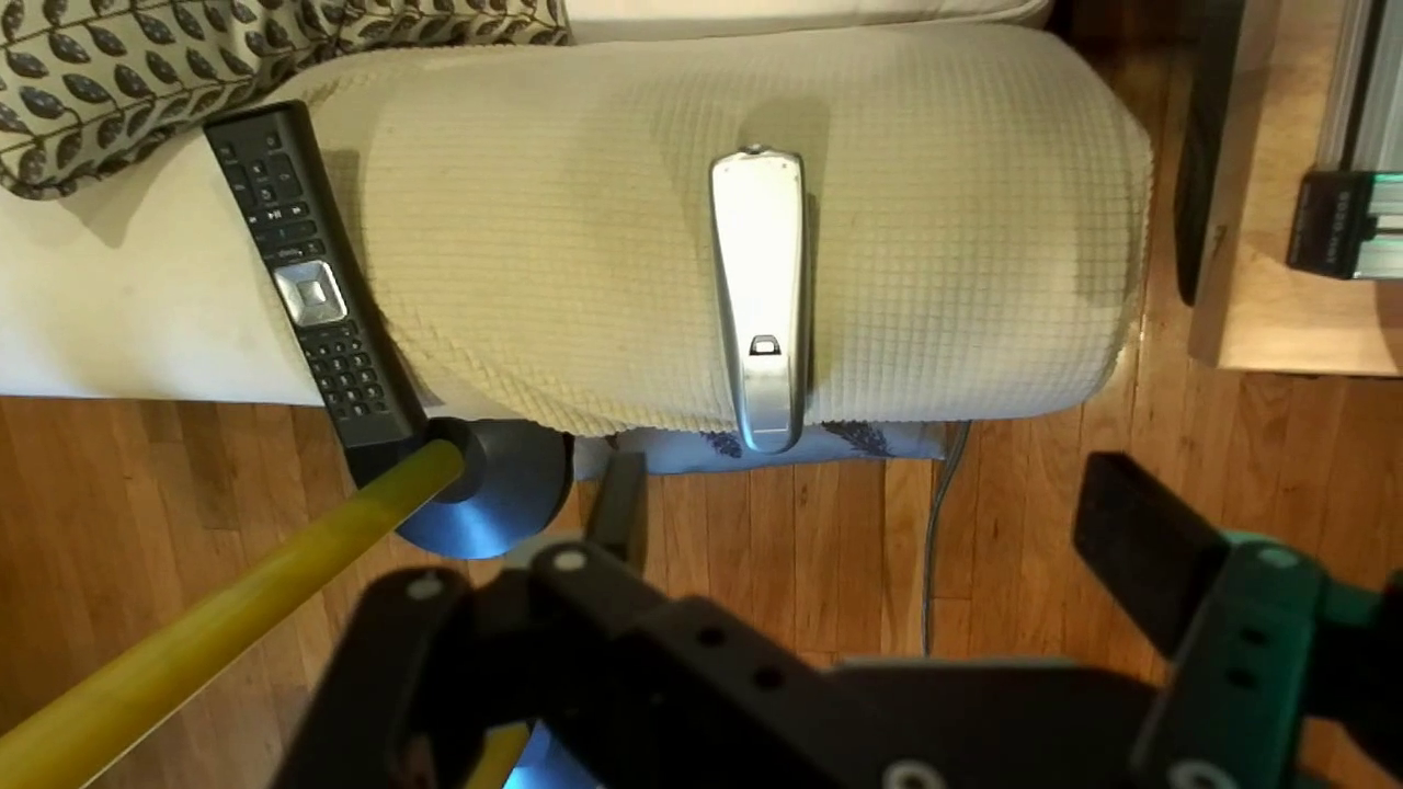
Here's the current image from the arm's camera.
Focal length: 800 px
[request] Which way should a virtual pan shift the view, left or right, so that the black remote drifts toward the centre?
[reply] left
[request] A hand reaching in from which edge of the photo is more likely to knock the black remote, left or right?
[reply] left
